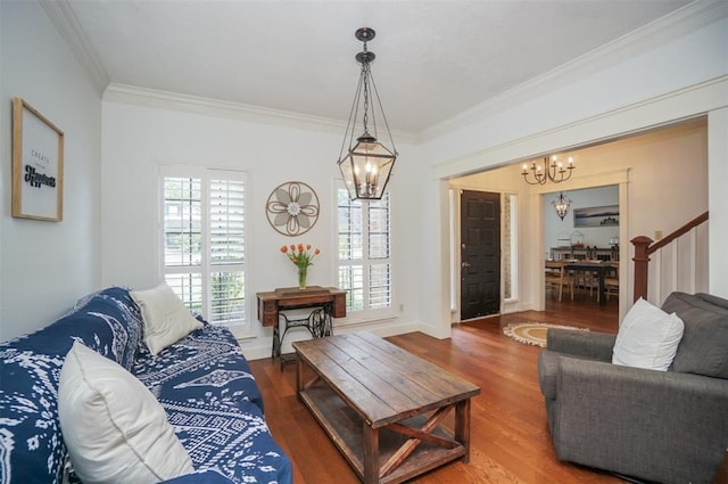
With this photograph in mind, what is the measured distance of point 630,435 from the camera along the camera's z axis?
1.71 m

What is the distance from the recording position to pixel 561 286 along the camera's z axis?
271 inches

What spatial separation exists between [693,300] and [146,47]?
405 centimetres

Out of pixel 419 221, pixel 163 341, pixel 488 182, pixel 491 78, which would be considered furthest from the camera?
pixel 488 182

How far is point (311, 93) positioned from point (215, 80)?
0.85 metres

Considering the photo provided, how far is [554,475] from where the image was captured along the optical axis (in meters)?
1.81

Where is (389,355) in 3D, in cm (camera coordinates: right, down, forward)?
(19, 84, 238)

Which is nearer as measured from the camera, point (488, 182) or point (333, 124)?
point (333, 124)

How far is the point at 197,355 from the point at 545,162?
520 cm

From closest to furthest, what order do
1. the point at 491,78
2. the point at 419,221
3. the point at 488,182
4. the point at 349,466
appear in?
the point at 349,466
the point at 491,78
the point at 419,221
the point at 488,182

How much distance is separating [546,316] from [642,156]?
2.72m

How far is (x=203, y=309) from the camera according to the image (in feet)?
11.0

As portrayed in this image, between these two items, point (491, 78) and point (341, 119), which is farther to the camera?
point (341, 119)

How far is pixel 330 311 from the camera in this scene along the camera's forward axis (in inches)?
146

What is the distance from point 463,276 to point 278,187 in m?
3.18

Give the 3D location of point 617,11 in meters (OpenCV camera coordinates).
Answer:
(1.58, -1.44, 2.03)

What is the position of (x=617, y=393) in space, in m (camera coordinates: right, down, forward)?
(1.34, 0.80, 1.72)

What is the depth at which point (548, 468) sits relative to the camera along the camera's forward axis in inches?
73.4

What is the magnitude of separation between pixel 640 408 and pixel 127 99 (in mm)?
4468

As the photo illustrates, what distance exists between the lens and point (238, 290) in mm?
3512

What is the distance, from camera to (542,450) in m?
2.02

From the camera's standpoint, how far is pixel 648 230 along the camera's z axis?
169 inches

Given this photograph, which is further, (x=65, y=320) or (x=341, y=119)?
(x=341, y=119)
